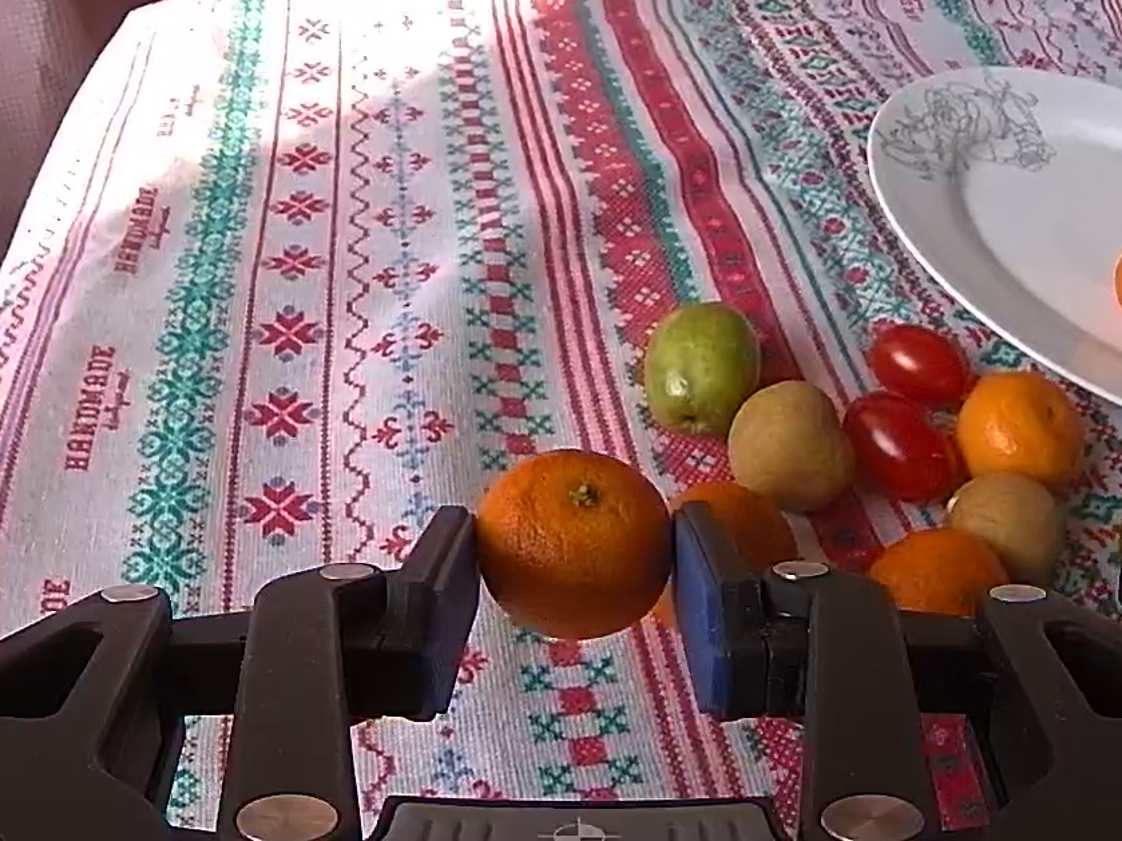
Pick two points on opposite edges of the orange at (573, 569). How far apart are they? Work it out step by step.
True size ~ 2.8 cm
Edge pixels: (573, 449), (573, 638)
Size in pixels = 638 - 449 = 189 px
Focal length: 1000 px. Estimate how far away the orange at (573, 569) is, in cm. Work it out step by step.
Depth = focal length * true size / size in pixels = 1000 * 2.8 / 189 = 14.8 cm
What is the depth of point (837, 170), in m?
0.324
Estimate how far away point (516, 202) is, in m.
0.298
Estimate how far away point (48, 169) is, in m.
0.310
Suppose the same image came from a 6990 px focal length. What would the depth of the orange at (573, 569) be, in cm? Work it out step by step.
Depth = focal length * true size / size in pixels = 6990 * 2.8 / 189 = 103.6 cm
